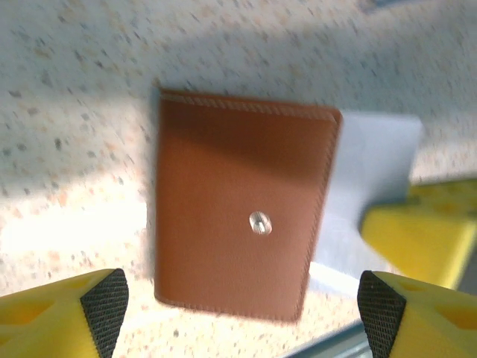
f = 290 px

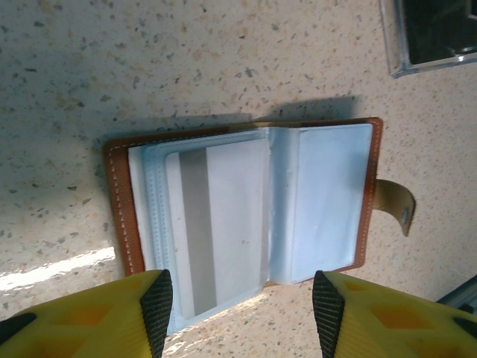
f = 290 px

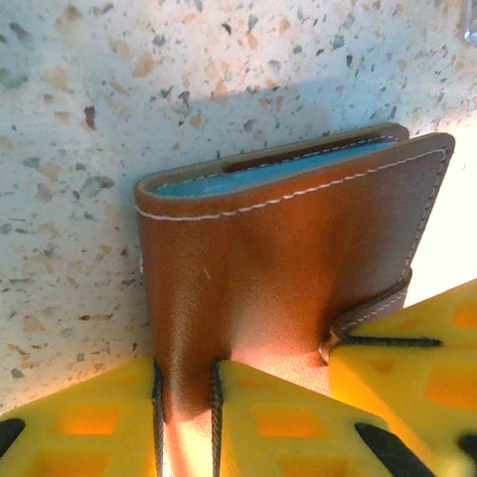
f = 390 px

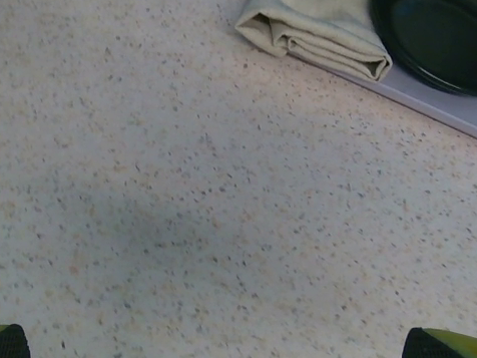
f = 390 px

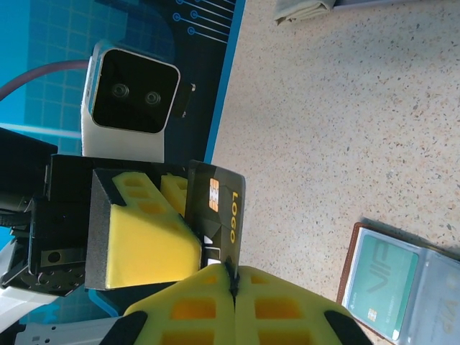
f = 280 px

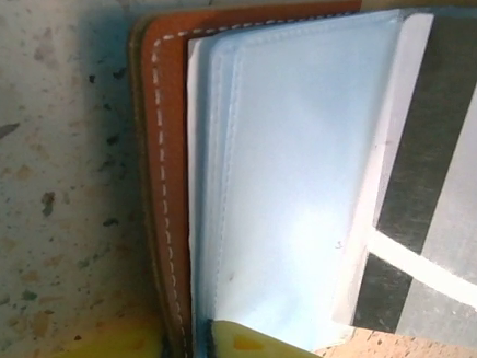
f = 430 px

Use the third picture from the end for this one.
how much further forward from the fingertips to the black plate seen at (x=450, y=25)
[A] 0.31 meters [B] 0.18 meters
[A] 0.31 meters
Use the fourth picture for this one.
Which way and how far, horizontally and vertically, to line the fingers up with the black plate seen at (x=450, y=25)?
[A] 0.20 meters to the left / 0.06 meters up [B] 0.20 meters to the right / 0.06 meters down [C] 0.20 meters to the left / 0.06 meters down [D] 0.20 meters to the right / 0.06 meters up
[D] 0.20 meters to the right / 0.06 meters up
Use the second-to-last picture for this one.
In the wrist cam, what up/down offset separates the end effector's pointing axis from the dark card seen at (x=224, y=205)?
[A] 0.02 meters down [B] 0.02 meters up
[B] 0.02 meters up
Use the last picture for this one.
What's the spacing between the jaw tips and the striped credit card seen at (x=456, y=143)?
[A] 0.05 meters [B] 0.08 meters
[B] 0.08 meters
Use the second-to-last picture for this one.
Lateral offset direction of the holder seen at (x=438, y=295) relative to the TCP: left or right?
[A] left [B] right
[B] right
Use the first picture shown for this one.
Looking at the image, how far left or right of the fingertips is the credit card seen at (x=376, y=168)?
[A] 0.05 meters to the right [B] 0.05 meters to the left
[A] 0.05 meters to the right
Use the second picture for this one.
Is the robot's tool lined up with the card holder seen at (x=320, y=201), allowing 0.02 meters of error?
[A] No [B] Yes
[A] No
